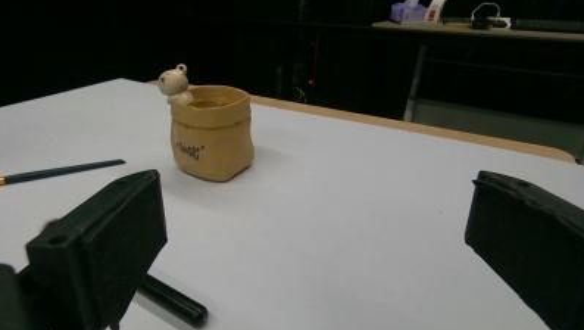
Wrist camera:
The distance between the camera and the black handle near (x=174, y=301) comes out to 0.178 m.
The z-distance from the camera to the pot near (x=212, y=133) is 0.288 m.
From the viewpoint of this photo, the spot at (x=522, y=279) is 0.075 m away.
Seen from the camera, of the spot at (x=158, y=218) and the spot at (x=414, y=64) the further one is the spot at (x=414, y=64).
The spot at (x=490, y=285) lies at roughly 0.204 m from the camera.
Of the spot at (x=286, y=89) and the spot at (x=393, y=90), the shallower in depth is the spot at (x=393, y=90).
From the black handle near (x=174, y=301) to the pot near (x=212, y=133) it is 0.152 m.
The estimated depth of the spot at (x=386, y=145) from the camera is 0.397 m.
